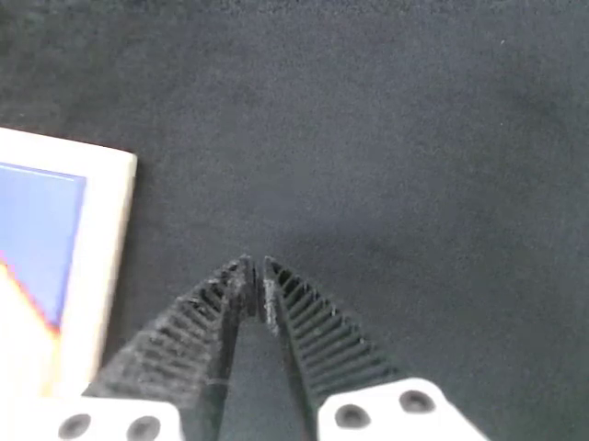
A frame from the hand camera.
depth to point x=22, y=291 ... 13.9 cm
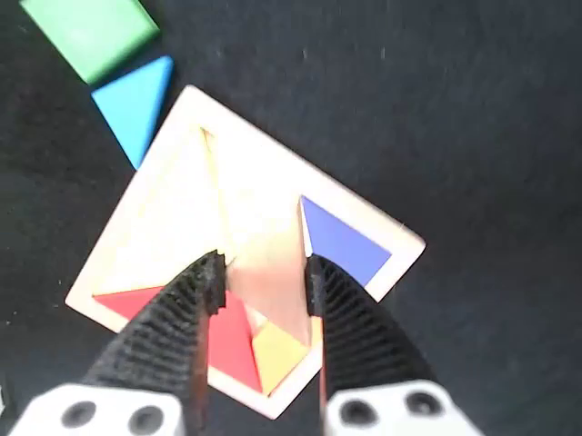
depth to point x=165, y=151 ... 18.1 cm
